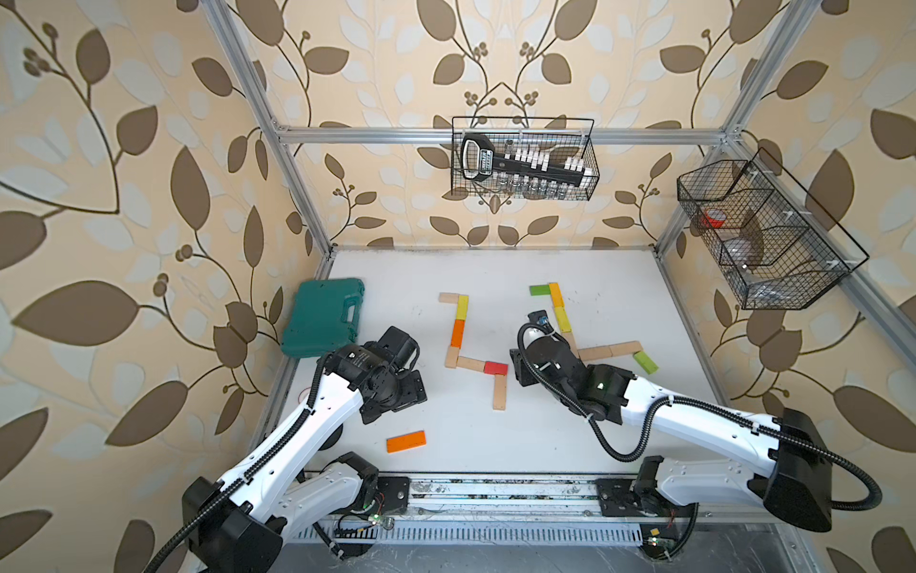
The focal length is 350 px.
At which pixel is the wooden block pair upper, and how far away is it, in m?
(466, 363), 0.945 m
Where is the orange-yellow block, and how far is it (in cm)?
(555, 290), 110.1 cm
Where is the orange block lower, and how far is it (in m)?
(416, 439), 0.830 m
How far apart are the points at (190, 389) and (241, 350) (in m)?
0.16
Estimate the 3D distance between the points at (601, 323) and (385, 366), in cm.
71.9
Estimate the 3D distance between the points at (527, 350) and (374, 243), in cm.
82.3
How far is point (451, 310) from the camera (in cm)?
106.5
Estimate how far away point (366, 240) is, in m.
1.25
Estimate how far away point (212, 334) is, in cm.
74.1
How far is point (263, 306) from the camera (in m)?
0.92
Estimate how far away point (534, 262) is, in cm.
119.8
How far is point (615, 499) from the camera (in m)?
0.74
